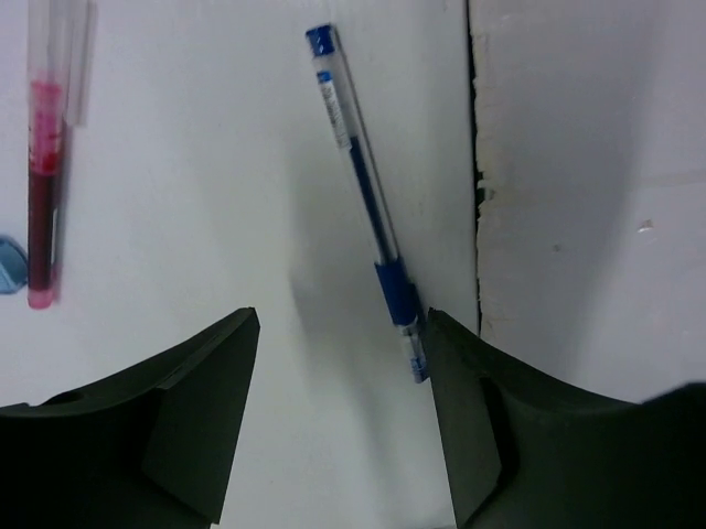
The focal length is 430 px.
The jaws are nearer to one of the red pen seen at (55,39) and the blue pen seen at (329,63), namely the blue pen.
